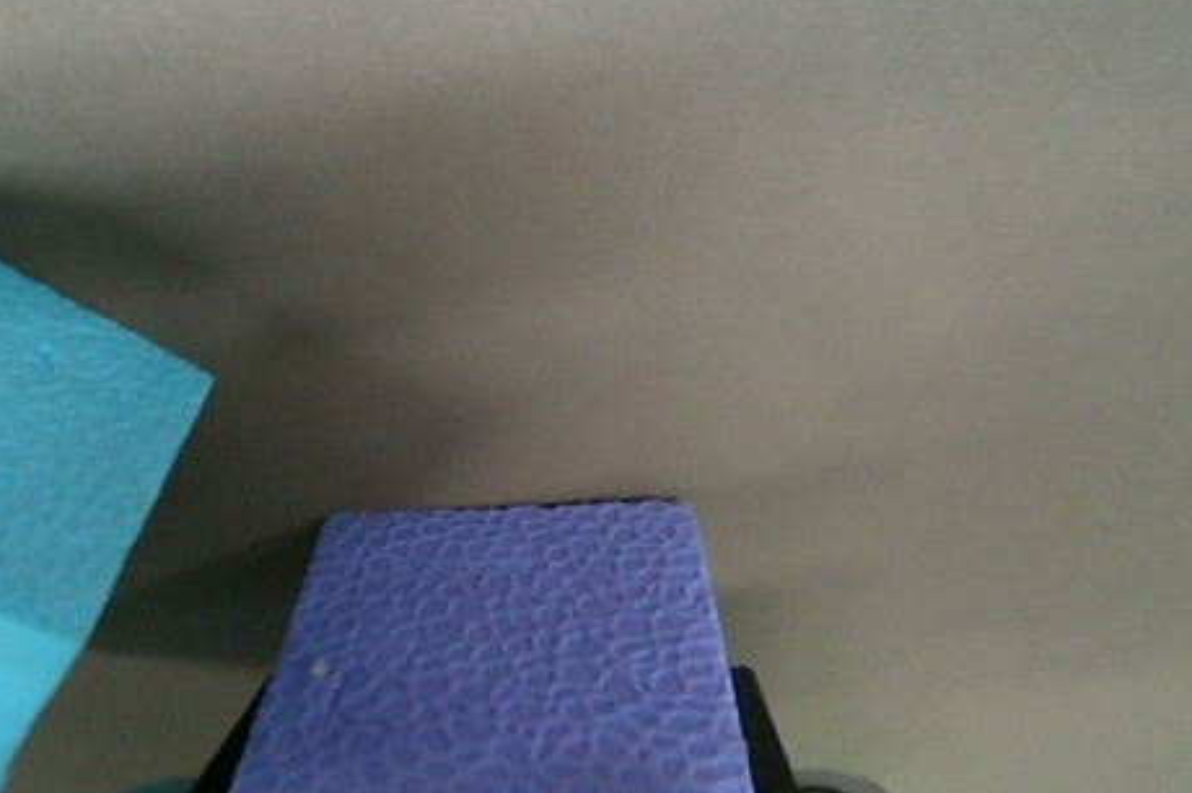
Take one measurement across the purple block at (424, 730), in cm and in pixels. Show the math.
Physical size: about 5.6 cm
Edge pixels: (252, 730), (739, 730)
Size in the image = 739 - 252 = 487 px
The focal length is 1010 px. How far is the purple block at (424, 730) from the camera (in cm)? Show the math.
Distance = focal length * physical size / size in the image = 1010 * 5.6 / 487 = 11.6 cm
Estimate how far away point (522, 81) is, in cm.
13.1
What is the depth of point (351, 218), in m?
0.137
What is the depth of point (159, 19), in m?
0.125
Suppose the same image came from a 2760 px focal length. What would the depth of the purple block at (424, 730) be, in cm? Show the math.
Distance = focal length * physical size / size in the image = 2760 * 5.6 / 487 = 31.7 cm
